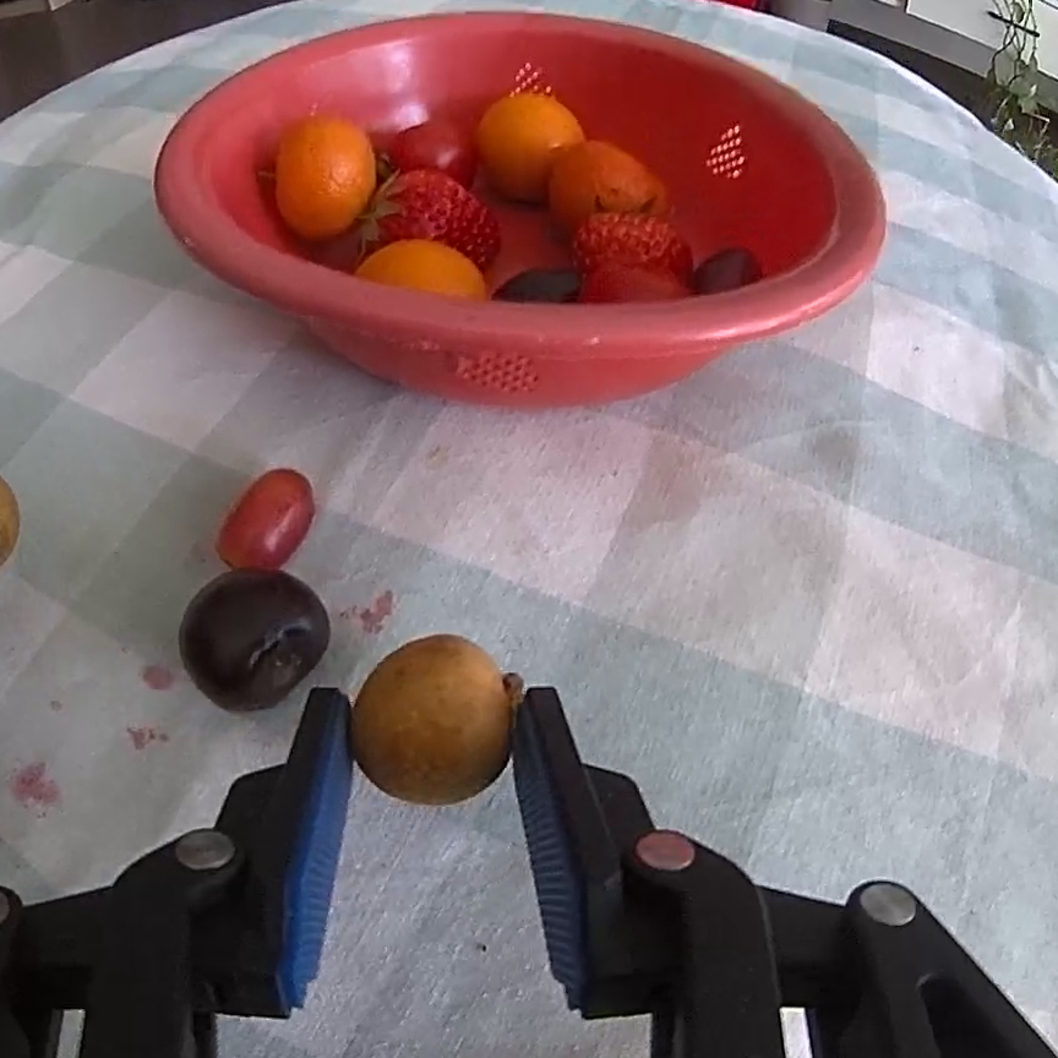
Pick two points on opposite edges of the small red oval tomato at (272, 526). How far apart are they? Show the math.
Real span: about 1.7 cm
Edges: (236, 501), (299, 545)
Span in the image = sqrt((299 - 236)^2 + (545 - 501)^2) = 77 px
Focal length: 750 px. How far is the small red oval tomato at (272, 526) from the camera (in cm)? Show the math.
Depth = focal length * real span / span in the image = 750 * 1.7 / 77 = 16.6 cm
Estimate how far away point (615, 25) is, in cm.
22.6
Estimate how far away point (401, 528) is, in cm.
17.4
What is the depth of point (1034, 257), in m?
0.234
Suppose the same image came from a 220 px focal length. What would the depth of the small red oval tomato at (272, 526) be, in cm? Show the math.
Depth = focal length * real span / span in the image = 220 * 1.7 / 77 = 4.9 cm
